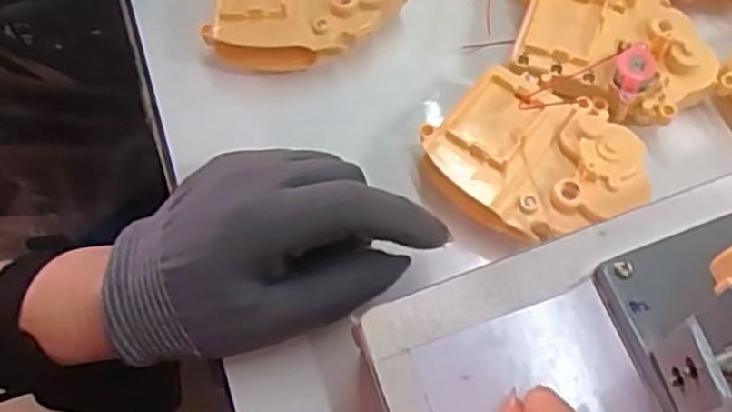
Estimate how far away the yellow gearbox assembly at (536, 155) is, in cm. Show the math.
Endpoints: (425, 124), (636, 209)
Actual span ≈ 10.4 cm
Span in the image = √((636 − 425)² + (209 − 124)²) = 227 px
Focal length ≈ 720 px
Distance = focal length × actual span ÷ span in the image = 720 × 10.4 ÷ 227 = 33.0 cm
